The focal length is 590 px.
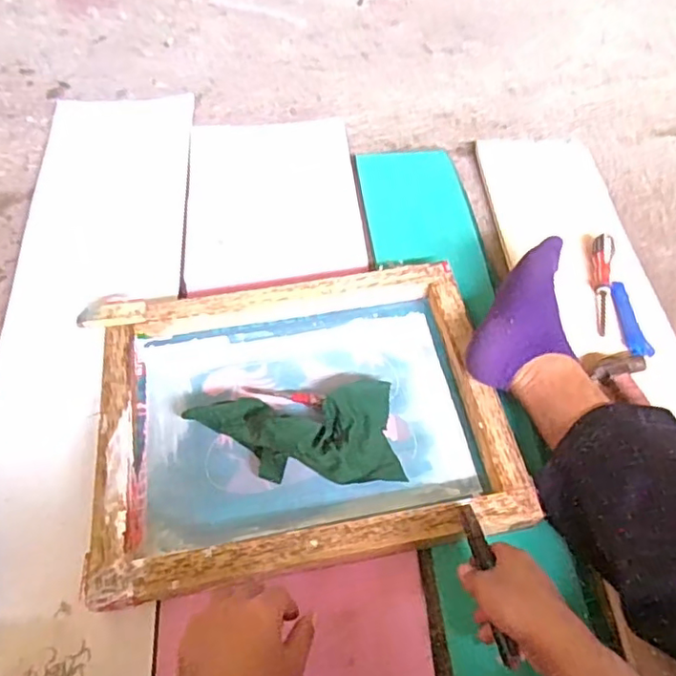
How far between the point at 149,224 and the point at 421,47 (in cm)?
65.6

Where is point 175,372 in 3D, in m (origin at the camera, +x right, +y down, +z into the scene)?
(-0.208, 0.045, 0.761)

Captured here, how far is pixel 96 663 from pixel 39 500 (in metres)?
0.19

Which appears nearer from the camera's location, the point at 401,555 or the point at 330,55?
the point at 401,555

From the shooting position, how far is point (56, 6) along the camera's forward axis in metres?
1.19

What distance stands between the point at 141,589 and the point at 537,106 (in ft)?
3.31

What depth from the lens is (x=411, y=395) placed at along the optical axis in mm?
748

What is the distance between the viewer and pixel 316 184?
0.97 m

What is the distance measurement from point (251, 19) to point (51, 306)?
736 millimetres

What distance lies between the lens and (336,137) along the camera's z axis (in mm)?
1017

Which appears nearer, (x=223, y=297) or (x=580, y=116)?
(x=223, y=297)

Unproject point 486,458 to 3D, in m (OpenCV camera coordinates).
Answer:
(0.171, 0.139, 0.685)

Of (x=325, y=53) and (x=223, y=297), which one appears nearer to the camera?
(x=223, y=297)

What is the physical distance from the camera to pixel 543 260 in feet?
2.43

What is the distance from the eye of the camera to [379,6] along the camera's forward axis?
1237 millimetres

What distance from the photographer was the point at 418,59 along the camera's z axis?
1.15 metres

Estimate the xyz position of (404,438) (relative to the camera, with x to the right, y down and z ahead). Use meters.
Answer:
(0.080, 0.122, 0.719)

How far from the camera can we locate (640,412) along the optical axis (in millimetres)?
646

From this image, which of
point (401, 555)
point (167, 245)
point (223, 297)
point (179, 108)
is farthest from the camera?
point (179, 108)

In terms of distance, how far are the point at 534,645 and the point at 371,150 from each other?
791 mm

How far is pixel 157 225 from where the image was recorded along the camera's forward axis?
0.90 m

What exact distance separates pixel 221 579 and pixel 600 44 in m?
1.18

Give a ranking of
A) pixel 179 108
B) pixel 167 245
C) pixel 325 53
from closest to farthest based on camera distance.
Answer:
1. pixel 167 245
2. pixel 179 108
3. pixel 325 53
